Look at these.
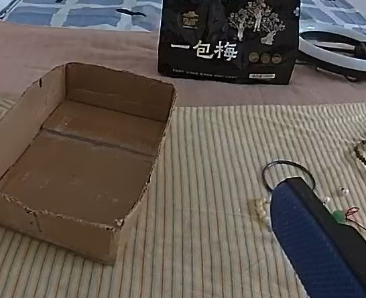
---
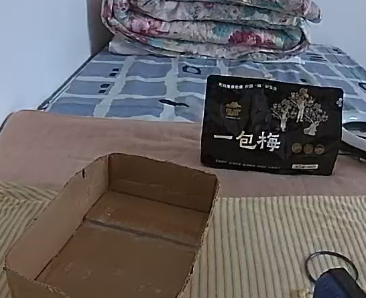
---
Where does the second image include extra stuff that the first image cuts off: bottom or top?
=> top
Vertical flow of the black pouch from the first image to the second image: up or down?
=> down
